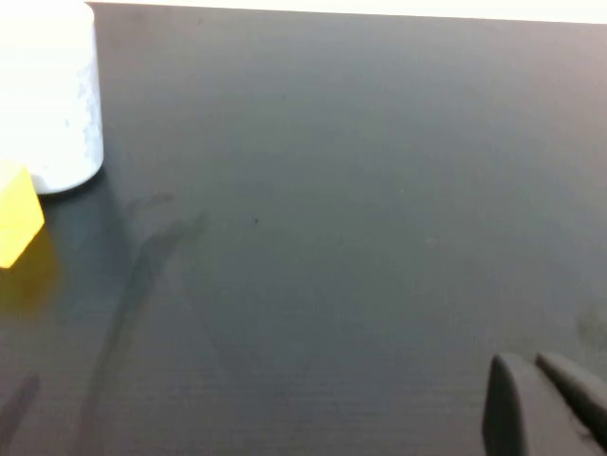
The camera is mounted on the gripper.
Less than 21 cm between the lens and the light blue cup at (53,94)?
No.
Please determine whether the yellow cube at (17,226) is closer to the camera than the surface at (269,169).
Yes.
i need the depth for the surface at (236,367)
The depth at the surface at (236,367) is 23.5 cm.
